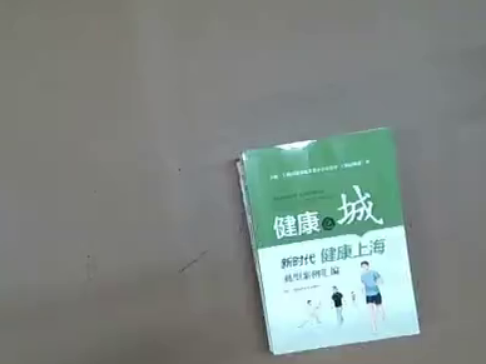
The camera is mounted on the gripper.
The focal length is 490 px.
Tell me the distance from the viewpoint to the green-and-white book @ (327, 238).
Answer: Somewhere near 0.56 meters.
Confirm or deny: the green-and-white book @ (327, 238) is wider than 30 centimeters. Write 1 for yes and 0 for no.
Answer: 0
